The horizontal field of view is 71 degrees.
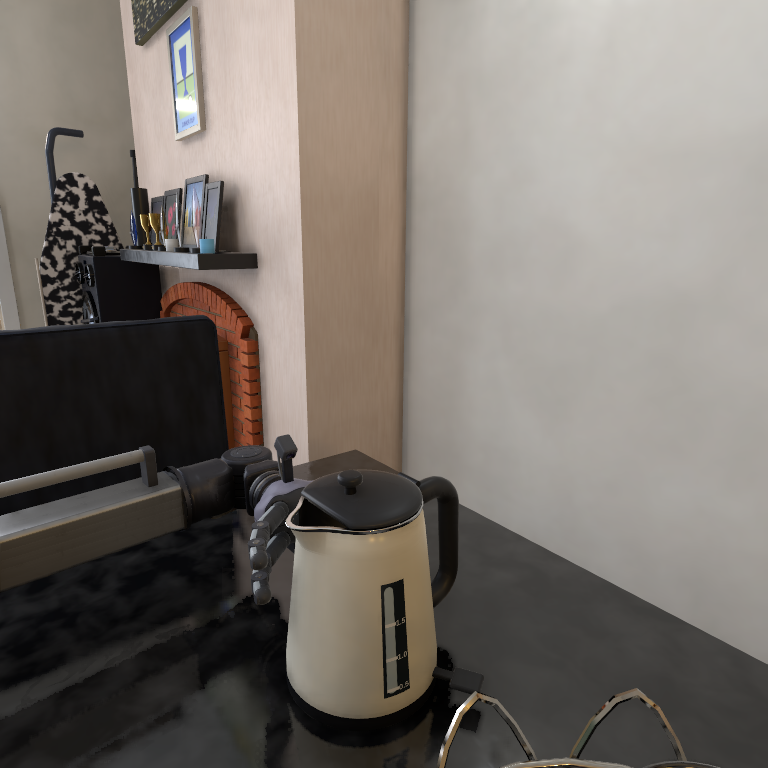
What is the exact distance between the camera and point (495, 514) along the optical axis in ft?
4.875

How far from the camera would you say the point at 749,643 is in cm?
101.3

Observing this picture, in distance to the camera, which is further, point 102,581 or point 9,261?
point 9,261

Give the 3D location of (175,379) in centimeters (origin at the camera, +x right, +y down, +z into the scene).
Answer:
(-37.3, -0.8, 96.8)

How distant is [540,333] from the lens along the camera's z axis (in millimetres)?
1279

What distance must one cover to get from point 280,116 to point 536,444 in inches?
41.63

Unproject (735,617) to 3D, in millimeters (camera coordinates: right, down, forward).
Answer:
(666, 442, 1026)

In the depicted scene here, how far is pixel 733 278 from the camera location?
94.3 centimetres

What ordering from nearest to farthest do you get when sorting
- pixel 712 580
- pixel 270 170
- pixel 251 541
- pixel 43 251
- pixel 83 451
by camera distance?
pixel 251 541
pixel 83 451
pixel 712 580
pixel 270 170
pixel 43 251

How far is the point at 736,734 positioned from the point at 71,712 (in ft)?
2.046

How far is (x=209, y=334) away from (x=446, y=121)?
87.0cm

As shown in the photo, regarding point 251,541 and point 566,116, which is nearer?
point 251,541

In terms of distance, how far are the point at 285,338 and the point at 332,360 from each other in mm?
153

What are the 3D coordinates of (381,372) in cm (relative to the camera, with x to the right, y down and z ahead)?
(-0.8, -3.5, 165.7)

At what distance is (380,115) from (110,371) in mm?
1011

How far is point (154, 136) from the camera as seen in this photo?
220.8 centimetres

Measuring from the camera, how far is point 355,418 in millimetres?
1632

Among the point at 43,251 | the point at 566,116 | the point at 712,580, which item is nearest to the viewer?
the point at 712,580

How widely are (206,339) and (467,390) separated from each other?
0.758 m

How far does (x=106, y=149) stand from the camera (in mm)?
2725

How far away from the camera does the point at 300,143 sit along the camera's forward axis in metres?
1.346

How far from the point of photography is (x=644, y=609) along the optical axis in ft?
2.193

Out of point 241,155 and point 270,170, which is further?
point 241,155
